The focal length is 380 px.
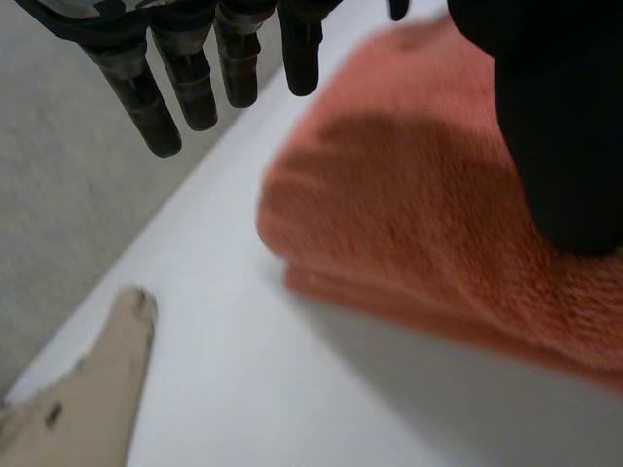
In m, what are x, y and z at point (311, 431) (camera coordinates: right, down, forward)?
(0.000, 0.086, 0.168)

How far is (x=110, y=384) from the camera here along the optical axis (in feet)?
0.904

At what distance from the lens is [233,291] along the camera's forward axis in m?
0.283

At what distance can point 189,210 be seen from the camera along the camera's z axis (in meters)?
0.498

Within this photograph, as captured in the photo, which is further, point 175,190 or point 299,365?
point 175,190

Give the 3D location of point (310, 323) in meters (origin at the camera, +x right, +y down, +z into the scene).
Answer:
(-0.001, 0.047, 0.209)

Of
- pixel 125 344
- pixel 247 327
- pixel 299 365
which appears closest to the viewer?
pixel 299 365

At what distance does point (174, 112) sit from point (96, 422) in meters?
0.486

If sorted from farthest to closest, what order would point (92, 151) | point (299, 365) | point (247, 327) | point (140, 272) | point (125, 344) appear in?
point (92, 151), point (140, 272), point (125, 344), point (247, 327), point (299, 365)

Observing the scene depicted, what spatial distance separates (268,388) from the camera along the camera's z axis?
199 mm

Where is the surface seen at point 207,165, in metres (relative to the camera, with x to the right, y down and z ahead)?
(-0.162, -0.110, 0.593)

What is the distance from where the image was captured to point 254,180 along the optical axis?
0.396 m

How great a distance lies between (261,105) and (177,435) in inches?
19.42

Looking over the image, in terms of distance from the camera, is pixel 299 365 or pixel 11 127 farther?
pixel 11 127

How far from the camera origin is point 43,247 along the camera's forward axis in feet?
1.871

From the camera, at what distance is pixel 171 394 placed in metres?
0.251

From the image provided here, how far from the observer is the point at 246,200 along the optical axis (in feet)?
1.227

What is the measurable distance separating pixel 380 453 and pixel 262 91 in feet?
2.034

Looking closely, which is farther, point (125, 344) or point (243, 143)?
point (243, 143)

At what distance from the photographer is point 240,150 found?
50.4cm

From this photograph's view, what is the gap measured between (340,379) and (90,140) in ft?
1.837

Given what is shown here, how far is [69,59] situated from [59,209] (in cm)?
21.5

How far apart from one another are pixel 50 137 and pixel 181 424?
1.651 feet
